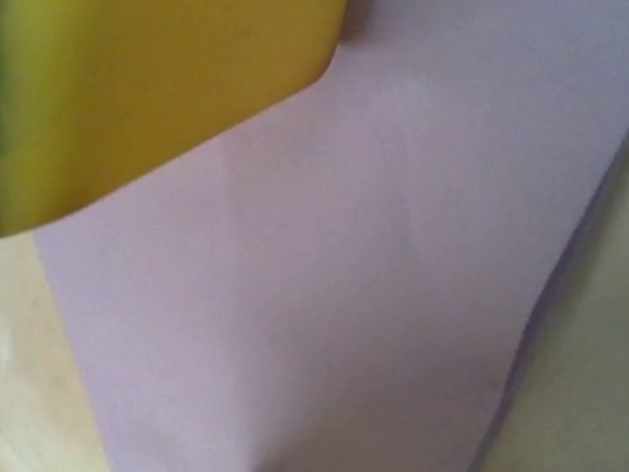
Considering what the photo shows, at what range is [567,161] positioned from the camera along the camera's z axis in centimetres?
6.5

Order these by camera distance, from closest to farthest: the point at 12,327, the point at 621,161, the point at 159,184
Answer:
1. the point at 621,161
2. the point at 159,184
3. the point at 12,327

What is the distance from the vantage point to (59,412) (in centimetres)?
11.7

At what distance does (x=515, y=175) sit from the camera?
0.068 meters

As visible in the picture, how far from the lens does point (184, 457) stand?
10.0 centimetres

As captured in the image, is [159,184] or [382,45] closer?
[382,45]

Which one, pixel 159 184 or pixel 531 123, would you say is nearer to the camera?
pixel 531 123

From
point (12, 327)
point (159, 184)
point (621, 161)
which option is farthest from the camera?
point (12, 327)

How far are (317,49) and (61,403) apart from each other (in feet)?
0.271

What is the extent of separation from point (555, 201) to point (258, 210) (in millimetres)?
35

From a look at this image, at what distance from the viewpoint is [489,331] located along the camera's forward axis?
0.071 metres

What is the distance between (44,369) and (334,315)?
0.064 m

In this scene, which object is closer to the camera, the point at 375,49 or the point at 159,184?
the point at 375,49

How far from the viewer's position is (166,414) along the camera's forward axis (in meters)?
0.101

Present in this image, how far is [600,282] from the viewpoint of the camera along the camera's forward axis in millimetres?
65

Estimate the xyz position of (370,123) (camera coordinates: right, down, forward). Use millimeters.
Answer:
(6, -12, 75)

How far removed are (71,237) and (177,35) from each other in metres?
0.068

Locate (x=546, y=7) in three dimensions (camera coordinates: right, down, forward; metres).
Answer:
(0.021, -0.020, 0.064)

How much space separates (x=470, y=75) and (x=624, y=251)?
22mm

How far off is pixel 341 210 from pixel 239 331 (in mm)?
23

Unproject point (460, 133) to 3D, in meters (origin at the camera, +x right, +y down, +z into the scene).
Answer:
(0.014, -0.010, 0.070)

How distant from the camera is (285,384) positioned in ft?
0.285

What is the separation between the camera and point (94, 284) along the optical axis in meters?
0.106
